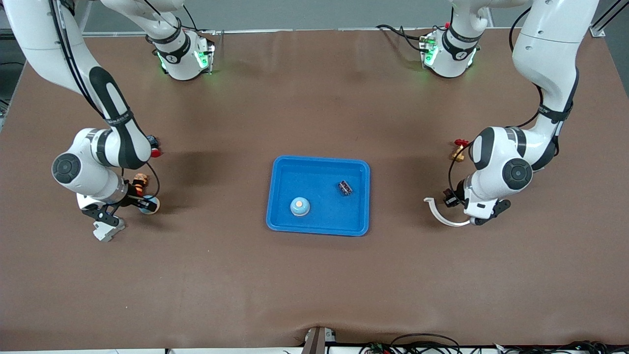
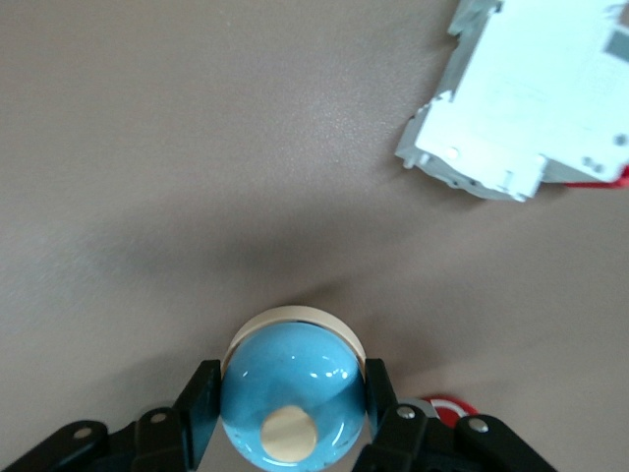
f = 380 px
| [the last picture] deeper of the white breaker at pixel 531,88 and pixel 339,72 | pixel 339,72 |
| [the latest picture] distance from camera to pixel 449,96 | 4.7in |
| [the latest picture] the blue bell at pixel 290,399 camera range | 5.1in |
